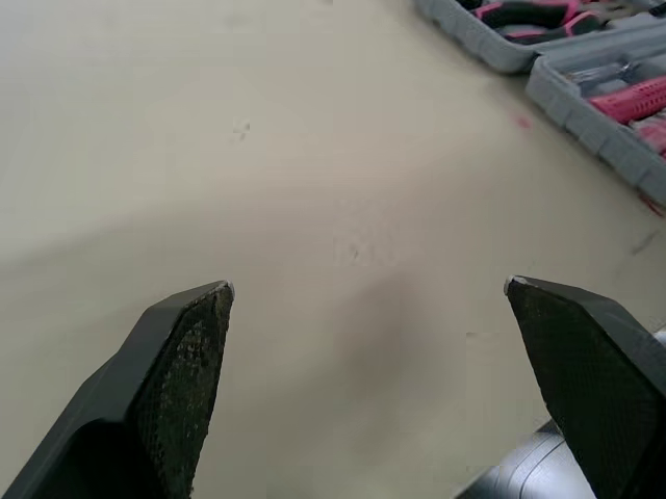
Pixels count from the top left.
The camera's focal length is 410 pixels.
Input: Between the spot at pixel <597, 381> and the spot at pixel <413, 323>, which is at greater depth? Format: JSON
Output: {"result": "spot at pixel <413, 323>"}
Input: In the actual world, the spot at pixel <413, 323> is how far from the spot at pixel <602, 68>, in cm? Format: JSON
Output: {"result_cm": 22.4}
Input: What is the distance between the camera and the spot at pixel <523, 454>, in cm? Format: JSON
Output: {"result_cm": 12.8}
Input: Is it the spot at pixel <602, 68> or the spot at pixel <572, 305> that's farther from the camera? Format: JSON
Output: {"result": "spot at pixel <602, 68>"}
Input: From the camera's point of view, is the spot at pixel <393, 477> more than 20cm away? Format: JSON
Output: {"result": false}
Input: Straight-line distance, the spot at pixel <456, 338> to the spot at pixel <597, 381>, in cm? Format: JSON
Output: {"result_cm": 7.3}
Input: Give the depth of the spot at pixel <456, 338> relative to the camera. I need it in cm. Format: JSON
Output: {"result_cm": 14.1}
